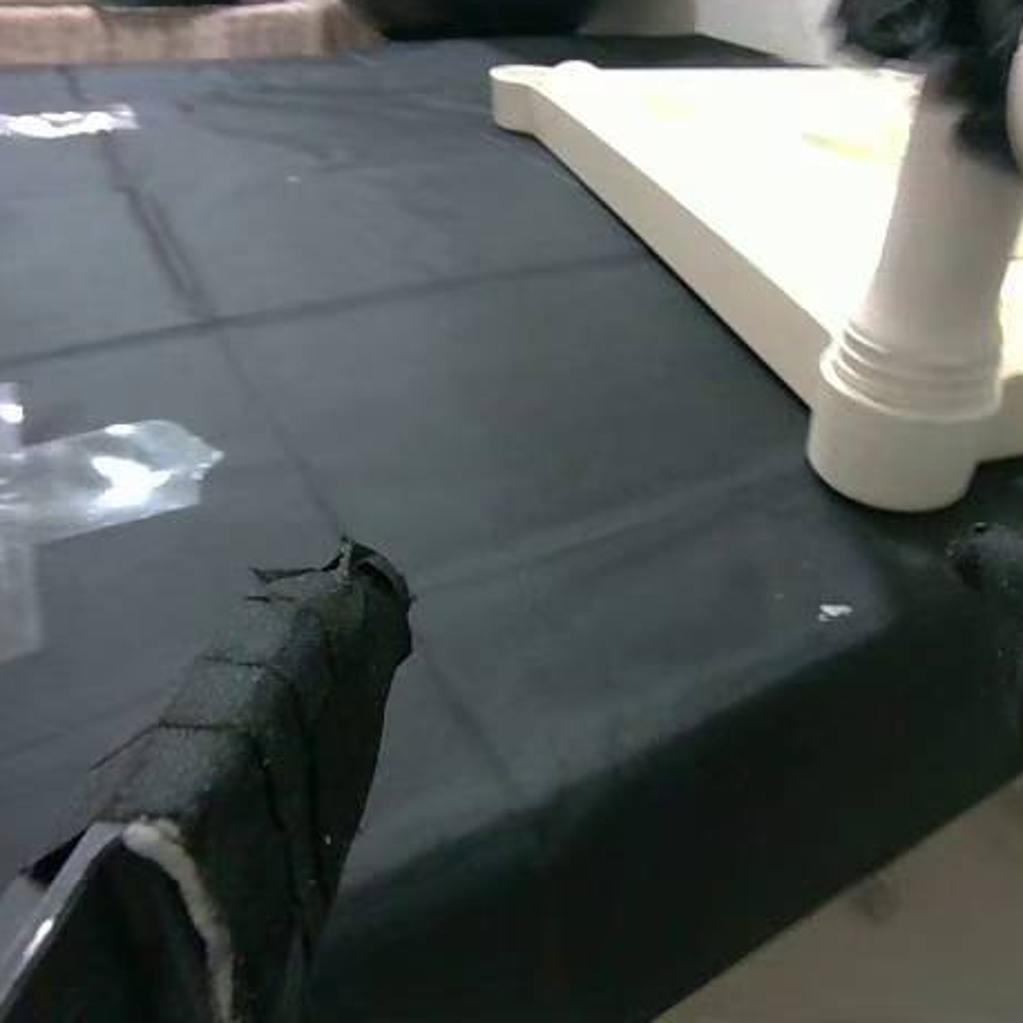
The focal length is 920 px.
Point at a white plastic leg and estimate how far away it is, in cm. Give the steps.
Location: (907, 396)
Edge pixels: (870, 504), (984, 161)
Span in the image = √((984 − 870)² + (504 − 161)²) = 361 px
Physical span ≈ 10.8 cm
Distance = focal length × physical span ÷ span in the image = 920 × 10.8 ÷ 361 = 27.5 cm
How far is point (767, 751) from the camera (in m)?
0.234
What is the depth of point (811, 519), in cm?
29.4
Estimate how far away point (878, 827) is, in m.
0.278
